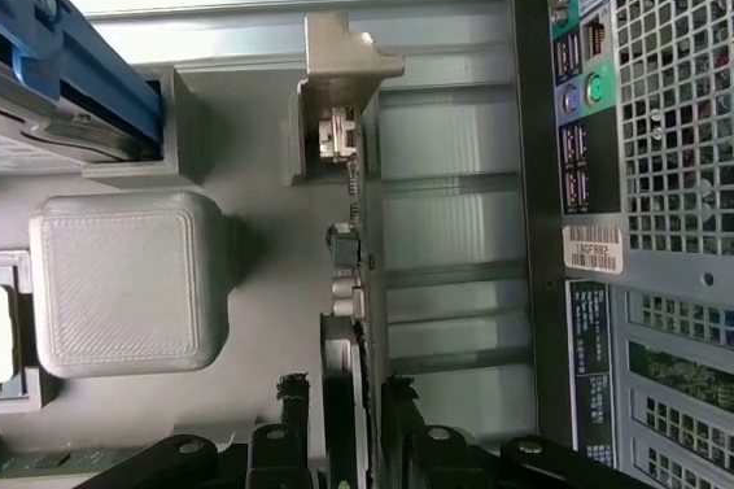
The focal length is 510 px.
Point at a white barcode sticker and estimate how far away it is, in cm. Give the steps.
Location: (591, 245)
Endpoints: (593, 226), (593, 270)
Size in pixels = 270 - 226 = 44 px
True size: about 1.7 cm
Distance from the camera = focal length * true size / size in pixels = 510 * 1.7 / 44 = 19.7 cm
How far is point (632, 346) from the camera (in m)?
0.20
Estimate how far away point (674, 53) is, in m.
0.14
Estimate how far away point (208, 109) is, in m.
0.21
